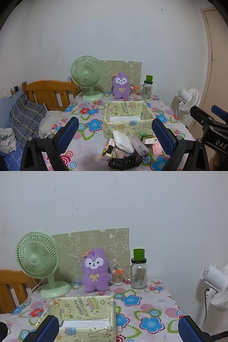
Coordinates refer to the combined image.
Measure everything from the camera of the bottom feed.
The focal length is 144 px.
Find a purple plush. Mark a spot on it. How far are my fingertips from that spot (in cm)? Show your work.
Where the fingertips would meet: pixel (119, 315), depth: about 12.9 cm
Purple plush: pixel (95, 270), depth: about 67.7 cm
Forward = object depth - fingertip depth = 67.7 - 12.9 = 54.8 cm
Right of the fingertips: about -10.8 cm
Down from the fingertips: about -6.3 cm
Total distance = sqrt(forward^2 + right^2 + down^2) = sqrt(54.8^2 + (-10.8)^2 + (-6.3)^2) = 56.2 cm
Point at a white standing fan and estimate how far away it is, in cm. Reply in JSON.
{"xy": [224, 286], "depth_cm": 62.3}
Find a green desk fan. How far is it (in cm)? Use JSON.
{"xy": [37, 258], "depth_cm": 53.2}
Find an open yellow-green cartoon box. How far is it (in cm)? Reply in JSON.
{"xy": [89, 302], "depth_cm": 43.9}
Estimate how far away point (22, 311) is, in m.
0.525
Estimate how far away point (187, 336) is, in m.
0.089
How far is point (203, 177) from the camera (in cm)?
60.2
